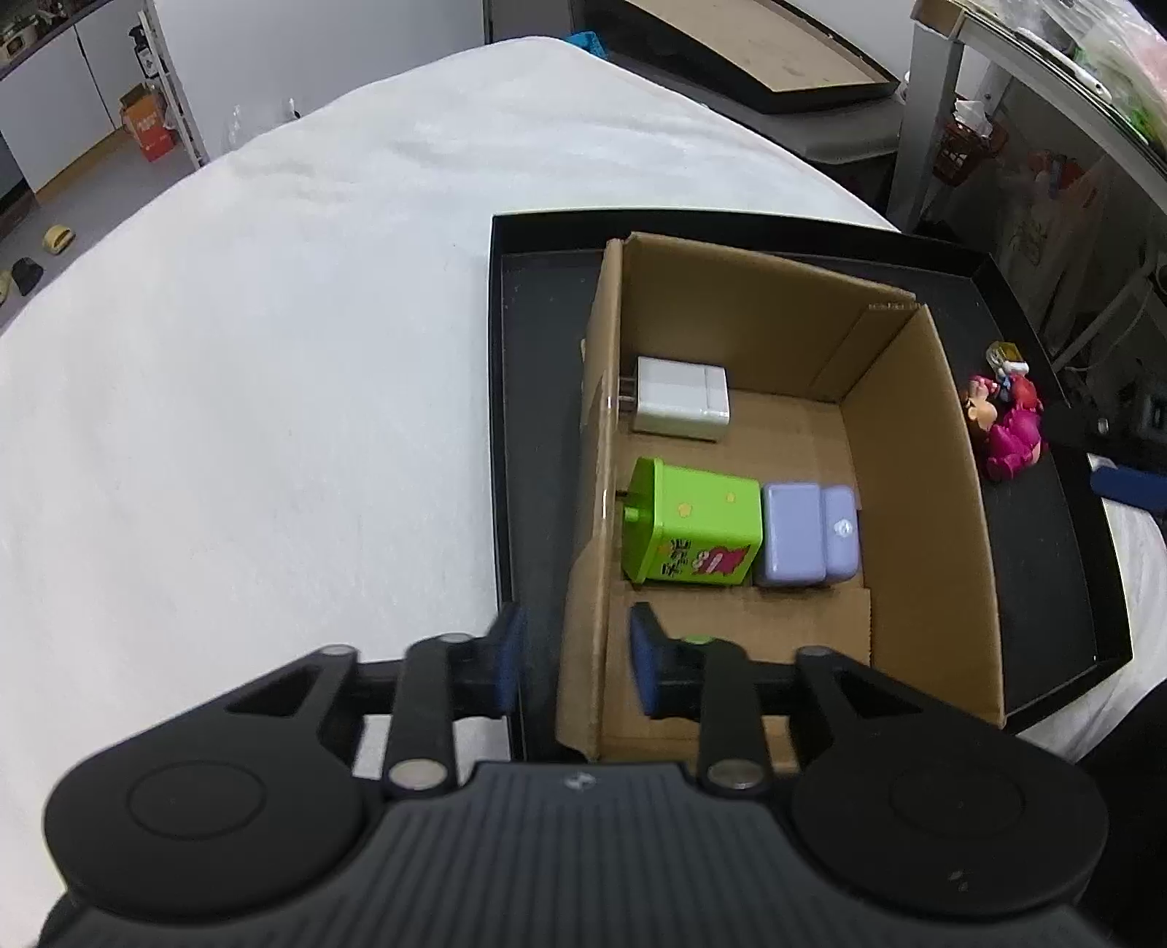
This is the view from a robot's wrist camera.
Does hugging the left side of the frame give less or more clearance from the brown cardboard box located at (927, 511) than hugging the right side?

more

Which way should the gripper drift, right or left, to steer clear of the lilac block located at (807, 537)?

left

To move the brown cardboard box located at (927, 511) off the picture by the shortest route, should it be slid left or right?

right

